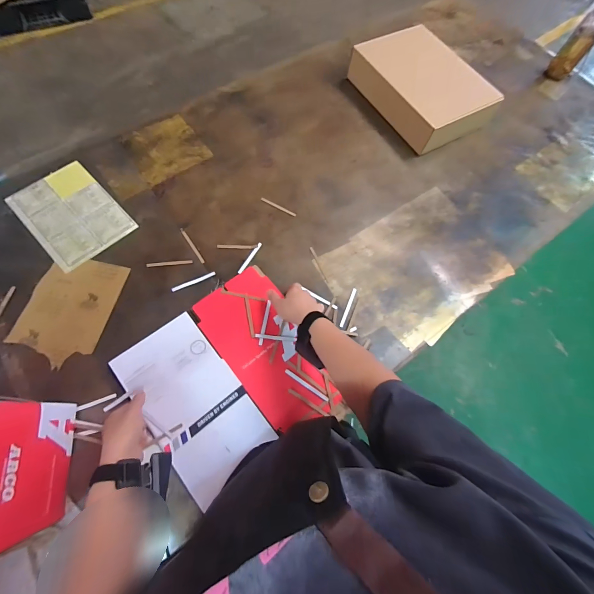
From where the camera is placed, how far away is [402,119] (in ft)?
2.604

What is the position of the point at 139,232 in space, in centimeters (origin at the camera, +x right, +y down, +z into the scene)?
(-35.6, -14.6, 67.0)

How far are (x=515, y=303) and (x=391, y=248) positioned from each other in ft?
3.667

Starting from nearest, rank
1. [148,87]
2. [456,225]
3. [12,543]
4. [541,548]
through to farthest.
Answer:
[541,548], [12,543], [456,225], [148,87]

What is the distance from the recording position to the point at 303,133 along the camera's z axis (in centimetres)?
77.9

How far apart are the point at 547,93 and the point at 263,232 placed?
1007mm

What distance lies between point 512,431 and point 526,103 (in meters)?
1.254

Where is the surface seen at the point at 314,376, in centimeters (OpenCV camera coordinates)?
(3.3, 15.3, 56.8)

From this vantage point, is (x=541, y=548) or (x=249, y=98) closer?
(x=541, y=548)

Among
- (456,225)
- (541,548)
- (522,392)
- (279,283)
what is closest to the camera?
(541,548)

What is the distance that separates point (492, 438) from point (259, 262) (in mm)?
1342

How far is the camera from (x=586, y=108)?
2.925 ft

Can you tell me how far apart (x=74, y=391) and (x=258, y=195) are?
56.1 centimetres

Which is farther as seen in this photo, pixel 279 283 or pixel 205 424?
pixel 279 283

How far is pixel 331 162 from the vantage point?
0.752m

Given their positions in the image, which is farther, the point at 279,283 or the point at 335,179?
the point at 335,179

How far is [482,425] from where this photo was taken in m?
1.319

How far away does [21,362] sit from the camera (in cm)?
56.5

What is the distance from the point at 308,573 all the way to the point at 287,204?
0.676m

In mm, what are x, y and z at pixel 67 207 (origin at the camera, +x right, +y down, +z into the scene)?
(-526, -205, 679)

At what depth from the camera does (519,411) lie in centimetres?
127.5

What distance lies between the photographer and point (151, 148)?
0.753 meters

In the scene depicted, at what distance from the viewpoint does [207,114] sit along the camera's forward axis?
2.595 ft
